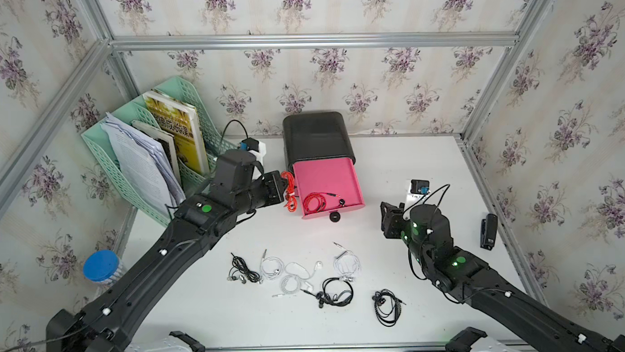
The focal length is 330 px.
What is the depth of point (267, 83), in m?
1.106
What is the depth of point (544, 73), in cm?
90.5
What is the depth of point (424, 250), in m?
0.613
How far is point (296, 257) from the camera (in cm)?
93.0
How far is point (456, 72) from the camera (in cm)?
108.2
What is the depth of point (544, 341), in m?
0.461
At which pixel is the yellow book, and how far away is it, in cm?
(180, 119), 93.5 cm
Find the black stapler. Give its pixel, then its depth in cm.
(488, 225), 95.4 cm
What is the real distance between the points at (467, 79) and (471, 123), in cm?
18.8
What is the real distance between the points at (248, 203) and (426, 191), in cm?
36.5
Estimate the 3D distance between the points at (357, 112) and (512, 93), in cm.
48.8
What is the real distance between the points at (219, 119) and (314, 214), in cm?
55.8
